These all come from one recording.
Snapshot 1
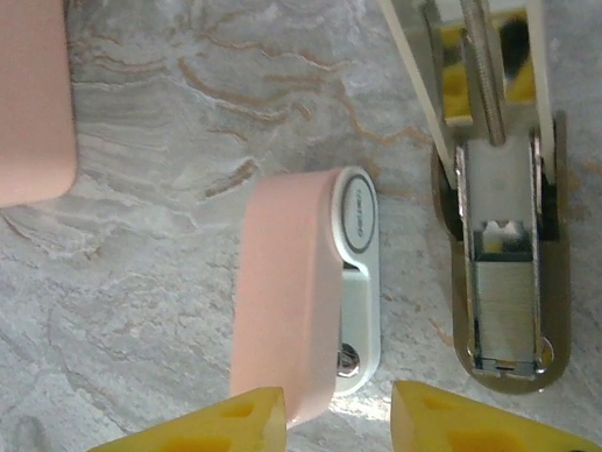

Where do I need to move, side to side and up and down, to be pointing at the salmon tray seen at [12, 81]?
12.0 cm left, 5.1 cm up
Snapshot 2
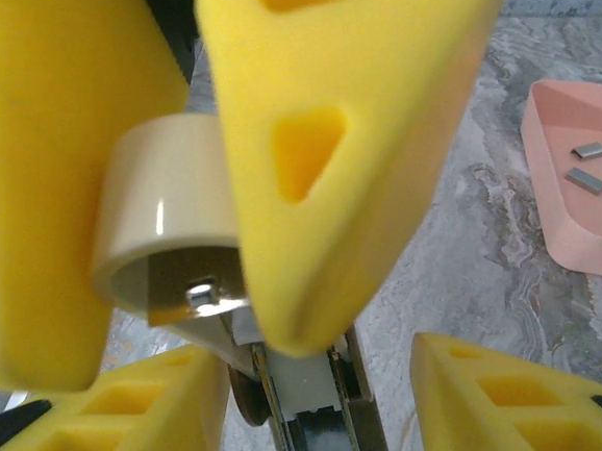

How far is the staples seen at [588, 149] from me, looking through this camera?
~34.9 cm
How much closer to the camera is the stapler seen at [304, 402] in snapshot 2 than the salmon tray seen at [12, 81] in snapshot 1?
8.2 cm
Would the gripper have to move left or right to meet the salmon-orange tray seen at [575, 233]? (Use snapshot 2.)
right
